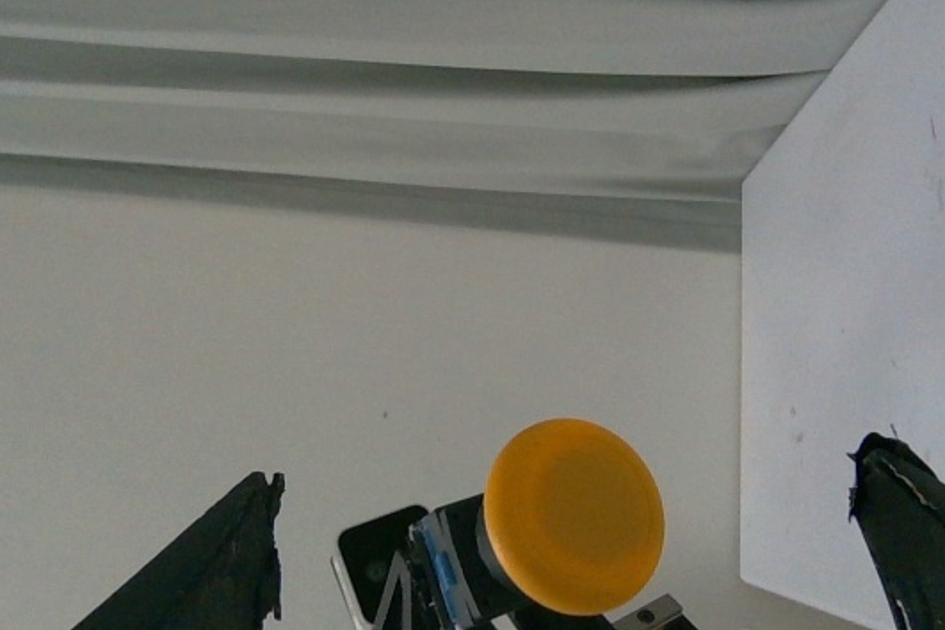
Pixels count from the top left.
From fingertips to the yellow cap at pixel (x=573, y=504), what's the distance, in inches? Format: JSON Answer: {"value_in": 1.8}
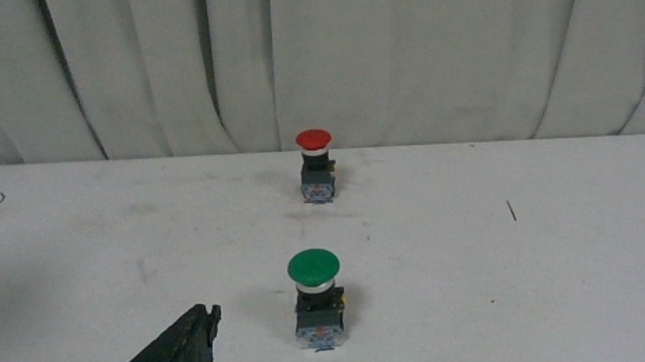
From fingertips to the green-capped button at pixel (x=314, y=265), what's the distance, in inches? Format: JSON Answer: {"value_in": 12.3}
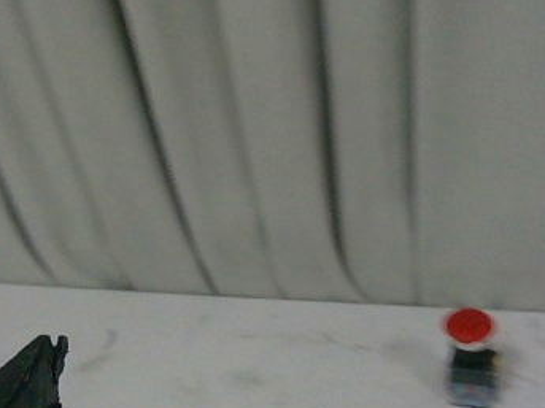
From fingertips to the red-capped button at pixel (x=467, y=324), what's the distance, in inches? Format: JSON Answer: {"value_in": 16.7}
